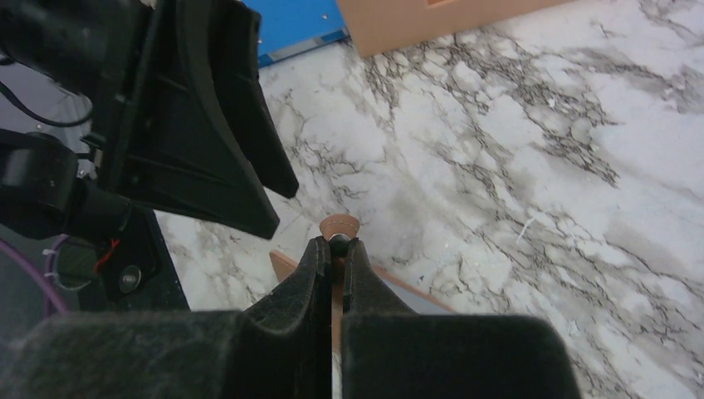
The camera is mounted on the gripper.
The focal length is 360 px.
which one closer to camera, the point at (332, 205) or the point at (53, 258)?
Weighing the point at (332, 205) against the point at (53, 258) for camera distance, the nearer is the point at (332, 205).
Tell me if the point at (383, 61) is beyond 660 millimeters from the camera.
no
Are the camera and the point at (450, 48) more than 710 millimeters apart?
no
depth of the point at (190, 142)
Measured from the camera, the point at (190, 142) is 173 millimeters away.
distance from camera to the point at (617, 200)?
The scene depth at the point at (617, 200) is 278 millimeters.
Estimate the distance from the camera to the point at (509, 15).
Judging by eye, the point at (509, 15) is 363 millimeters from the camera.
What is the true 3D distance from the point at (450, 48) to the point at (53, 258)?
In the real scene, the point at (450, 48) and the point at (53, 258) are separated by 543 millimeters, point to point.
